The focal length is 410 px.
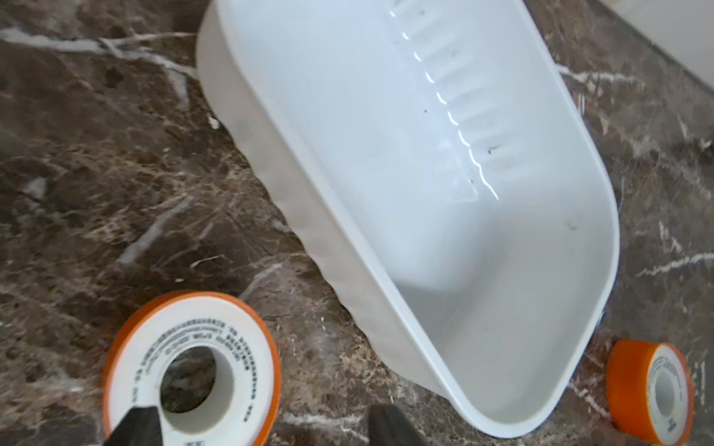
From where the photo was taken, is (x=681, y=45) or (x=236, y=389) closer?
(x=236, y=389)

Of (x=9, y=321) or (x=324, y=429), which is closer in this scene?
(x=9, y=321)

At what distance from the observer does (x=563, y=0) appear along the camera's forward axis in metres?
0.402

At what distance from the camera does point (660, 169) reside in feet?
1.573

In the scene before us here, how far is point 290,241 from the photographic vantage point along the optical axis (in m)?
0.215

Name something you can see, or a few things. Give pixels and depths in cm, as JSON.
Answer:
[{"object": "orange spool", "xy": [237, 399], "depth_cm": 16.8}]

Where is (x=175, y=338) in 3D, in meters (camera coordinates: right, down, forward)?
(-0.071, 0.043, 0.154)

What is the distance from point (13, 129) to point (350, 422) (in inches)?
8.19

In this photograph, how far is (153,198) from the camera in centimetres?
17.1

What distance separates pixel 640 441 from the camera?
0.410 metres

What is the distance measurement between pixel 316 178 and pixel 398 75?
0.150 metres

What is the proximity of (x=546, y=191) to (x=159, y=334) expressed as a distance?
0.241 meters

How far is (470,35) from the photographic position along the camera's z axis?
257 millimetres

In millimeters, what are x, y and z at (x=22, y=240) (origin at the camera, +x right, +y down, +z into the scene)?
(-131, 7, 138)

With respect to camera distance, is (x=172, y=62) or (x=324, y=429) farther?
(x=324, y=429)

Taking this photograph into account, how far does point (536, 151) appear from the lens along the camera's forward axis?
27.9 centimetres

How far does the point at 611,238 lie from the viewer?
0.906ft

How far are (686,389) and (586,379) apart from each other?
0.096m
